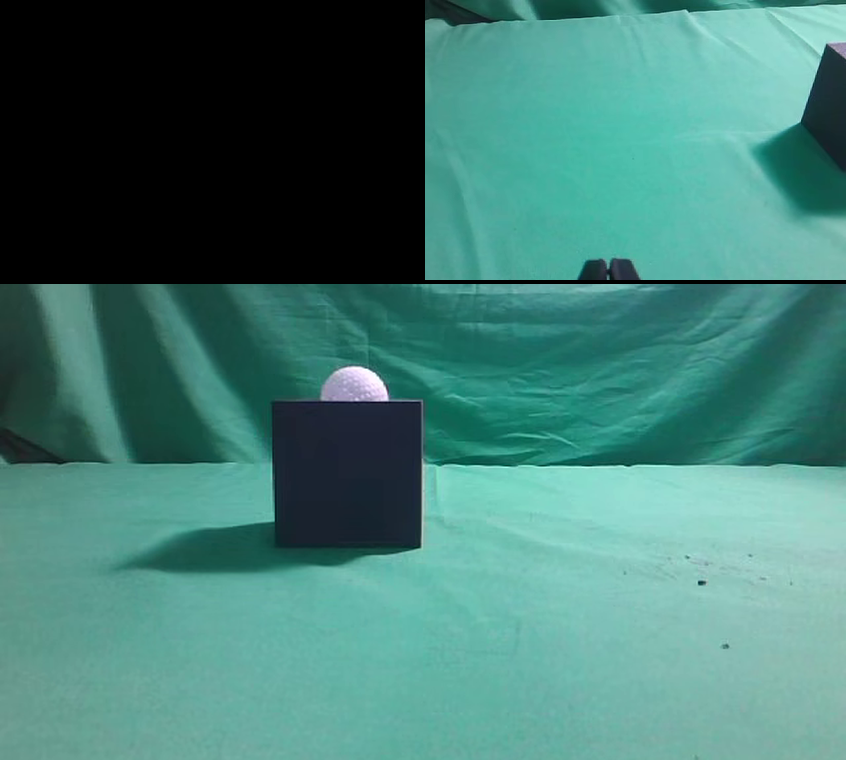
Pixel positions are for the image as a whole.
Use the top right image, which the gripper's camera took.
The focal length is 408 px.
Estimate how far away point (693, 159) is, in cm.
35.9
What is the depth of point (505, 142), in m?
0.399
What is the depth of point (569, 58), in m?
0.526
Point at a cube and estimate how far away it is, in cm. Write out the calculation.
Position in the image: (842, 100)
Edges: (834, 42), (834, 161)
Size in the image = 161 - 42 = 119 px
True size ≈ 9.9 cm
Depth = focal length * true size / size in the image = 408 * 9.9 / 119 = 33.9 cm
